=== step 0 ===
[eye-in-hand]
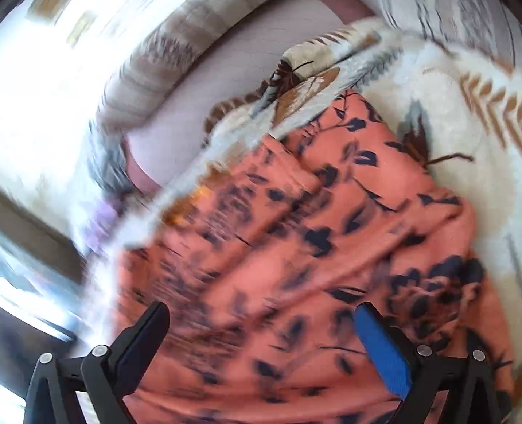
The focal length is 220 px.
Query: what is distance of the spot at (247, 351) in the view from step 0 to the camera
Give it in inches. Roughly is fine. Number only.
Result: 5
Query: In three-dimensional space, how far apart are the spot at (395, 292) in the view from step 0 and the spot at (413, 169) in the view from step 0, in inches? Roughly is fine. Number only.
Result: 3
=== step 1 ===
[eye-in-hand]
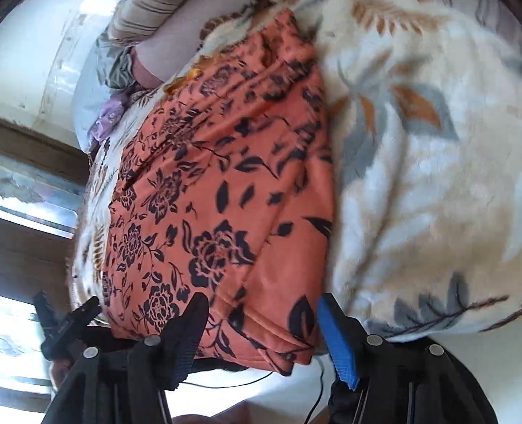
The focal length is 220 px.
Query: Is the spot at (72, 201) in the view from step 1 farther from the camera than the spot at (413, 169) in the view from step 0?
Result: yes
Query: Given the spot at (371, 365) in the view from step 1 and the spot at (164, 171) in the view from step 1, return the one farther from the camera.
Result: spot at (164, 171) in the view from step 1
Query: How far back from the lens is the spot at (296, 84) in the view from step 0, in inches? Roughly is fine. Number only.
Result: 13
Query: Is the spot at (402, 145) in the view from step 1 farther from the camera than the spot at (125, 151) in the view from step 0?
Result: no
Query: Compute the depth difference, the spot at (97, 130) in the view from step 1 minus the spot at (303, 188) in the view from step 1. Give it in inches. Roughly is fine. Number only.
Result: 22
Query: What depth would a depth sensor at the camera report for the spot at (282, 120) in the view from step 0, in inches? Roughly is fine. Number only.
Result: 11
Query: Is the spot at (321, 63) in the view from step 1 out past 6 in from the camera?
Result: yes
